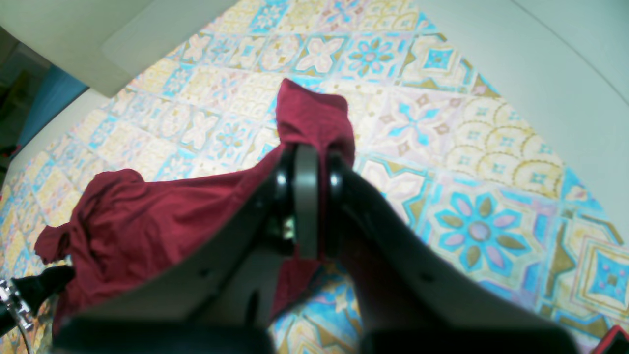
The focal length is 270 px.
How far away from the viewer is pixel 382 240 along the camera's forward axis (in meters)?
0.067

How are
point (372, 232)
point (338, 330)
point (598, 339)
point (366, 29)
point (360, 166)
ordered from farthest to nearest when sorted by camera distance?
point (366, 29), point (360, 166), point (338, 330), point (598, 339), point (372, 232)

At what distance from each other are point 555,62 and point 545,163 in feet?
0.380

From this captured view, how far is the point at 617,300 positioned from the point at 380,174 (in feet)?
0.645

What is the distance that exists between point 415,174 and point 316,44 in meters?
0.289

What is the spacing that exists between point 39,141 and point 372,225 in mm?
1217

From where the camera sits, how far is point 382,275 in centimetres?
6.6

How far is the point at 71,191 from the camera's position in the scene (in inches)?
23.59

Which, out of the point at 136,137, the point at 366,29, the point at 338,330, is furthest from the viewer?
the point at 136,137

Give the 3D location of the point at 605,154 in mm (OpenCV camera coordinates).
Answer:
(237, -18, 216)

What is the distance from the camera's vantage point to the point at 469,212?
240mm

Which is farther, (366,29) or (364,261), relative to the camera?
(366,29)

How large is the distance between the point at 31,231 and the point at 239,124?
1.930 ft

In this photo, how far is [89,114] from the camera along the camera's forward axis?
2.466 feet

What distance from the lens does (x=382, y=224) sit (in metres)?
0.073

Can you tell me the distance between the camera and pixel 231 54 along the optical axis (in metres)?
0.548

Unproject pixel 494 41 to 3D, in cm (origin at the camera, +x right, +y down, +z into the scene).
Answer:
(20.5, -15.5, 30.5)

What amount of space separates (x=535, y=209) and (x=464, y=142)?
0.085m

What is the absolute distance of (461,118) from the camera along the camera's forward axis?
0.923ft

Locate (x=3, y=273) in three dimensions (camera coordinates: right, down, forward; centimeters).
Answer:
(-68.7, 21.3, 57.9)

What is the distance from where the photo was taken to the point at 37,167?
2.513ft

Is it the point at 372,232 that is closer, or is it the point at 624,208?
the point at 372,232

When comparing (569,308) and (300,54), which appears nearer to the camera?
(569,308)
